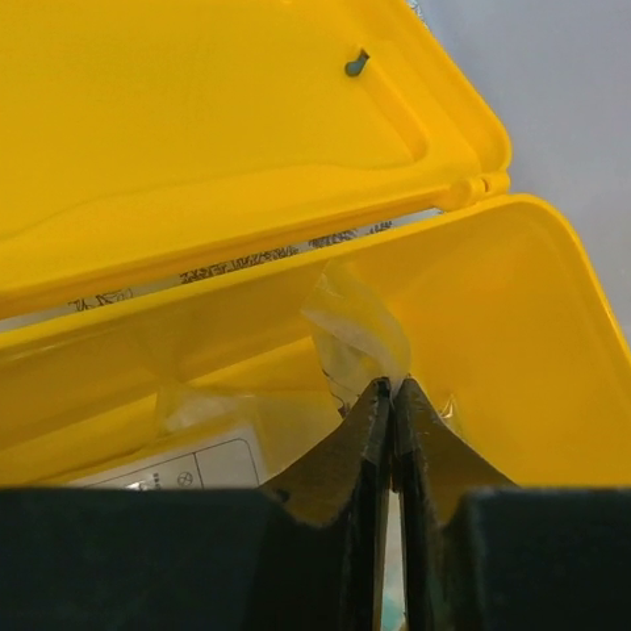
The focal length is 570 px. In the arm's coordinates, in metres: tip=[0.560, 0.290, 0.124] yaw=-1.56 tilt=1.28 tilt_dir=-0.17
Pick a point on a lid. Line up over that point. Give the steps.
Lid: at (86, 141)
Spot straight below the gripper: (282, 433)
Error right in the image ~ -0.081 m
Error up in the image ~ 0.066 m
Image right, in the arm's axes = (cos(yaw), sin(yaw)) = (cos(-1.56), sin(-1.56)) = (0.011, -1.000)
Image up, in the arm's axes = (-sin(yaw), cos(yaw)) = (1.000, 0.011)
Move = error right * image right + error up * image up = -0.081 * (0.011, -1.000) + 0.066 * (1.000, 0.011) = (0.065, 0.082) m
Target = tip + move = (0.560, 0.290) + (0.065, 0.082) = (0.625, 0.372) m
Distance to move = sqrt(0.065**2 + 0.082**2) = 0.105 m
Already lined up (within 0.02 m)? 0.105 >= 0.02, so no
